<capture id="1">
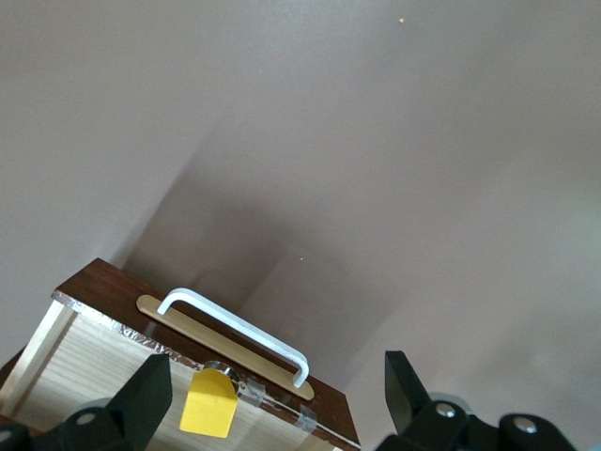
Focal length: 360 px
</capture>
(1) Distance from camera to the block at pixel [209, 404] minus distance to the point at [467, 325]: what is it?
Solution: My estimate is -18.9cm.
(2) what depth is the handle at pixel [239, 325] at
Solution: The depth is 35.6cm.
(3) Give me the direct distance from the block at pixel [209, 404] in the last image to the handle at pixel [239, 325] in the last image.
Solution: Best guess: 8.5cm.
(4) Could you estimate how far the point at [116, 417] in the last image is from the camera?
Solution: I'd estimate 11.1cm.
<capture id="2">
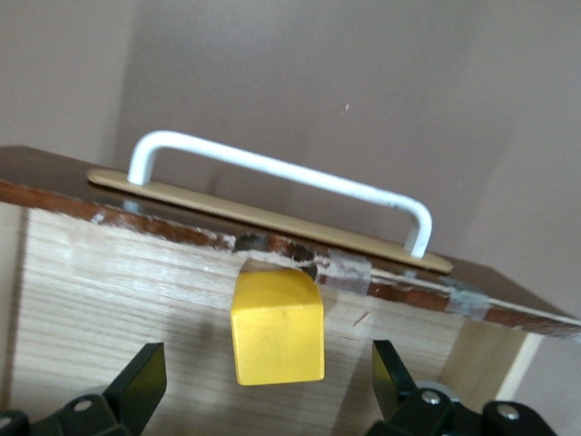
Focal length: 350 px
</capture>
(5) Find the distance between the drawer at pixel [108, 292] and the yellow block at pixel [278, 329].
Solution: Looks like 11.9cm.
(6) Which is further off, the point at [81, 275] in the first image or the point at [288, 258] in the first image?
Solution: I'd go with the point at [288, 258] in the first image.
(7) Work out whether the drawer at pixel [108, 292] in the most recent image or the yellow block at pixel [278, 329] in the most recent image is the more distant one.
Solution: The drawer.
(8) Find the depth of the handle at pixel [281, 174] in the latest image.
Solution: 18.5cm or so.
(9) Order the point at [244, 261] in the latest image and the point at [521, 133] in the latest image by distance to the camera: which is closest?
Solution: That's the point at [244, 261] in the latest image.
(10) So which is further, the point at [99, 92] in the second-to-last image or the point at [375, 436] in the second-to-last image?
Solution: The point at [375, 436] in the second-to-last image is the farther one.
